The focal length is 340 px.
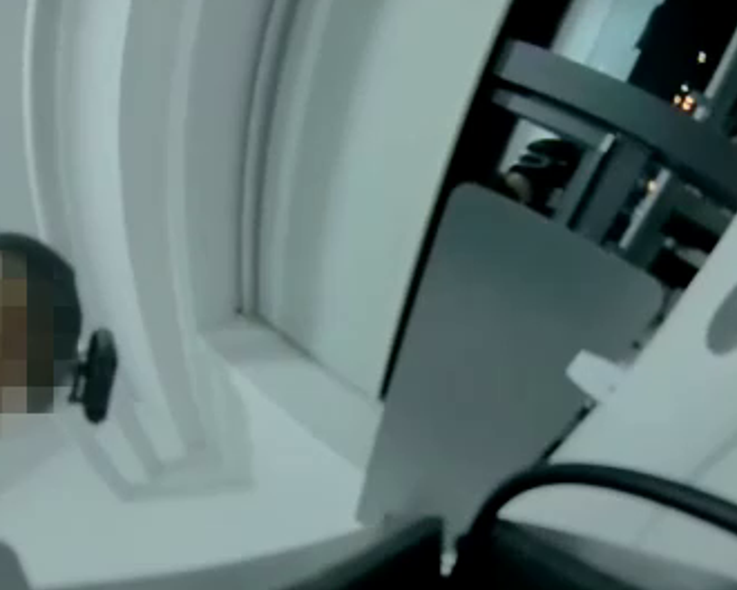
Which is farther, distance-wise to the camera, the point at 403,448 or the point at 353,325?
the point at 353,325

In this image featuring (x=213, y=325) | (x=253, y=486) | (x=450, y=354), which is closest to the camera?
(x=450, y=354)

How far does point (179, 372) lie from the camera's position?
1.40m

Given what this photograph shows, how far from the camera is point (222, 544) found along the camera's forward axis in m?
1.25

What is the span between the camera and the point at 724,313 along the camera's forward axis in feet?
0.49

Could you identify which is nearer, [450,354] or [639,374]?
[639,374]

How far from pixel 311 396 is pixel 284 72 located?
0.89 metres

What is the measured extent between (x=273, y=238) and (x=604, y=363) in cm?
97.9

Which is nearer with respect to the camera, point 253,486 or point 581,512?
point 581,512

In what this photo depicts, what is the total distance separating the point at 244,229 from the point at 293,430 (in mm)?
626

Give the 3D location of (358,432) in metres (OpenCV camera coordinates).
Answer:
(-0.040, 0.385, 0.919)

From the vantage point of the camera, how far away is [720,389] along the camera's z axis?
0.12 metres

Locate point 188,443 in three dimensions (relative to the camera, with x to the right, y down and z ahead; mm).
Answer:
(-960, 711, 1618)

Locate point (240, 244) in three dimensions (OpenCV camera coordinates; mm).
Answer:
(-421, -169, 1144)

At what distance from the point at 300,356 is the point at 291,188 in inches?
20.59

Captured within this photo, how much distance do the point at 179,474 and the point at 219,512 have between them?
0.30 meters

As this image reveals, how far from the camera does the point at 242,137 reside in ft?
3.17

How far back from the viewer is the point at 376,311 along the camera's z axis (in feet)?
2.91

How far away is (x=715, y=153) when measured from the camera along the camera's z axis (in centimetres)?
34.5

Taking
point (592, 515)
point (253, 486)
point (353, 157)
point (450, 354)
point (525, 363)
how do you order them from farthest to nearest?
point (253, 486)
point (353, 157)
point (450, 354)
point (525, 363)
point (592, 515)

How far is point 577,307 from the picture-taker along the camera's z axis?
0.29 metres

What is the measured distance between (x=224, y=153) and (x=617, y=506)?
1120 millimetres

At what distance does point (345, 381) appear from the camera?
1.07 meters
